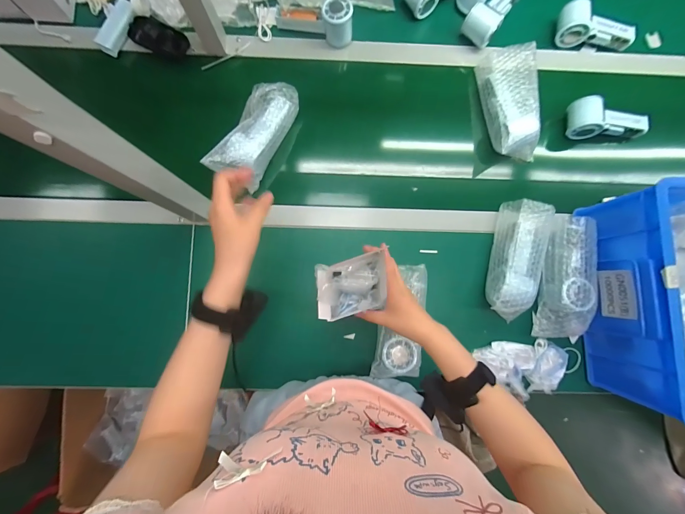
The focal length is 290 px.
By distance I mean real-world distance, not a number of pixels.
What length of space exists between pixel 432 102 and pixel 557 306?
2.327 ft

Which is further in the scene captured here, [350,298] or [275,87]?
[275,87]

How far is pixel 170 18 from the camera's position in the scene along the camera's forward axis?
1.865ft

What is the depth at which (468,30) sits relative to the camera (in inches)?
22.38

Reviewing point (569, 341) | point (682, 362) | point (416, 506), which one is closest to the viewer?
point (416, 506)

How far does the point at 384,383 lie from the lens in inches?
18.89

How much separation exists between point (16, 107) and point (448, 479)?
390 millimetres

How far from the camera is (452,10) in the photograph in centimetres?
59.3

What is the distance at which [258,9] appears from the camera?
0.581 m

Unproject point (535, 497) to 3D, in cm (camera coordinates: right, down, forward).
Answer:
(21.0, 26.1, 31.5)

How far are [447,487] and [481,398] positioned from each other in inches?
7.67

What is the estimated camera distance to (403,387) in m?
0.486

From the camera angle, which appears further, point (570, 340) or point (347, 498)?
point (570, 340)

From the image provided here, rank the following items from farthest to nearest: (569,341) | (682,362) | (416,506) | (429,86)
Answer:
(429,86) > (569,341) > (682,362) > (416,506)

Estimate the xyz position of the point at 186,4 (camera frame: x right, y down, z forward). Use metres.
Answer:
(-0.258, -0.416, 0.478)

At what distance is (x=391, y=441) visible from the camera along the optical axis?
0.757 ft

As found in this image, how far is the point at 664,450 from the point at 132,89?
2.376 meters

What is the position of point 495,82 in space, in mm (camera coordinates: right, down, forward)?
(292, -332, 551)

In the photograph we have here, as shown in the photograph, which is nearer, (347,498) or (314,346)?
(347,498)

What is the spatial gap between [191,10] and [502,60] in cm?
55.9

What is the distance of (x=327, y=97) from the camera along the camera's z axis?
0.992 metres

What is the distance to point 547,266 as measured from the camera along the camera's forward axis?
0.519m

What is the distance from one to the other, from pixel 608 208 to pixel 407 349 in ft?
1.342
